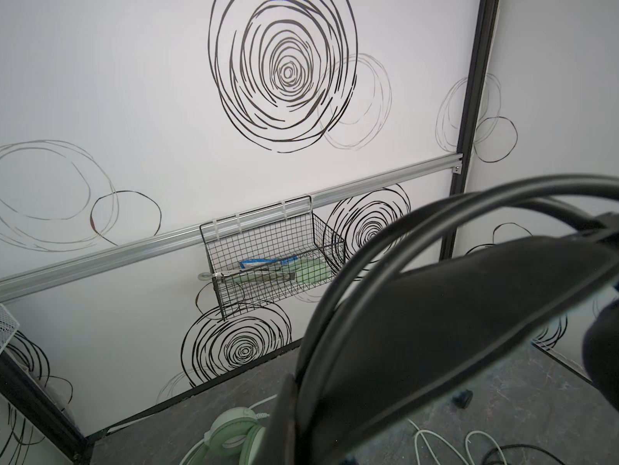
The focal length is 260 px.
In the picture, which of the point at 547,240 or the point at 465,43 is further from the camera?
the point at 465,43

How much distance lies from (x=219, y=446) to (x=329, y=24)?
83.1 centimetres

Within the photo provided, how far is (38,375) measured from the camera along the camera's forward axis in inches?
22.04

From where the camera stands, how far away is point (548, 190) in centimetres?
7.4

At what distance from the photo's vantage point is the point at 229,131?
528 millimetres

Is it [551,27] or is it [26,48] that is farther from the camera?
[551,27]

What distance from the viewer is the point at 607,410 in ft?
1.847

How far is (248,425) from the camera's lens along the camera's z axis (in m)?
0.523

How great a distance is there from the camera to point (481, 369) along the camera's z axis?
0.178ft

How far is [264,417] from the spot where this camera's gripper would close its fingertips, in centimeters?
64.3

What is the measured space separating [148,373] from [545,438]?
0.916m

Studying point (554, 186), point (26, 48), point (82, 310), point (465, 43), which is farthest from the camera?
point (465, 43)

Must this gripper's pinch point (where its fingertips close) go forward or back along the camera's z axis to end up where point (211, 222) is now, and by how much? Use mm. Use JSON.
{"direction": "forward", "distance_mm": 451}

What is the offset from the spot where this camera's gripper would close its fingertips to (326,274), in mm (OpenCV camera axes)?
(37, 31, 447)

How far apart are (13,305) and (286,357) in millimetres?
611

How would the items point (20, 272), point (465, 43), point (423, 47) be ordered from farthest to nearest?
point (465, 43) > point (423, 47) > point (20, 272)

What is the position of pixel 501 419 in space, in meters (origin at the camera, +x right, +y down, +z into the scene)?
(0.419, 0.381, 0.567)

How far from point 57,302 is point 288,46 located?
674 millimetres

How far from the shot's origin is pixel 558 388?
60.9cm

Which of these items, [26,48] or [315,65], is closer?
[26,48]

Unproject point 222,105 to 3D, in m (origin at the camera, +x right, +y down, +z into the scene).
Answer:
(-0.170, -0.231, 0.506)

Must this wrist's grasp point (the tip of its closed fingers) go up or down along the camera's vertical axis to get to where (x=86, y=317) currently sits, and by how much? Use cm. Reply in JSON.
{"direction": "down", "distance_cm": 12.2}

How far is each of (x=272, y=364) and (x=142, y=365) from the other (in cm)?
33.6

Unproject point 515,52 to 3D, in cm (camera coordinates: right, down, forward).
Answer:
(50.0, -40.8, 64.5)

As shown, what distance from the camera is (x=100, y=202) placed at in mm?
485

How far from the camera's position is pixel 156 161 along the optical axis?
1.629 feet
